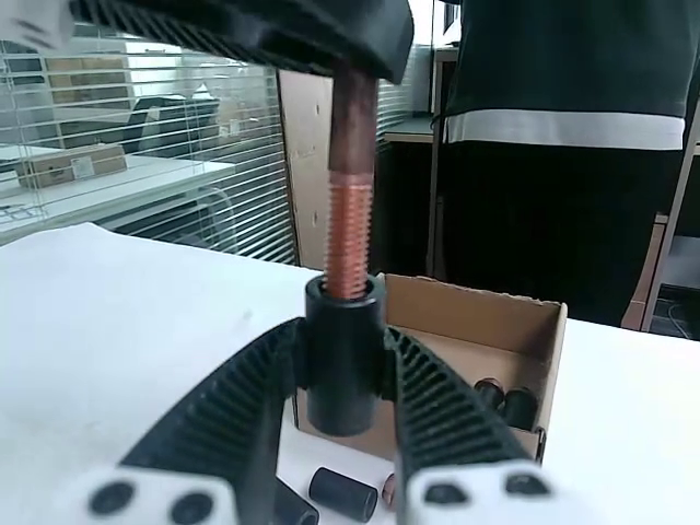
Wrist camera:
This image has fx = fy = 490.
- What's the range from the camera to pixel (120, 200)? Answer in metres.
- About 0.859 m.
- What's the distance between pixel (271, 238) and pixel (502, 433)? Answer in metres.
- About 1.092 m.
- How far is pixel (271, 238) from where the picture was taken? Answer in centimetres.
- About 115.8 cm.
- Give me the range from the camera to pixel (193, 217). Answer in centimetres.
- About 99.1 cm.
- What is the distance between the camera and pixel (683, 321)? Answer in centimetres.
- About 168.5 cm.
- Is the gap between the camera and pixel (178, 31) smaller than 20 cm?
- Yes.
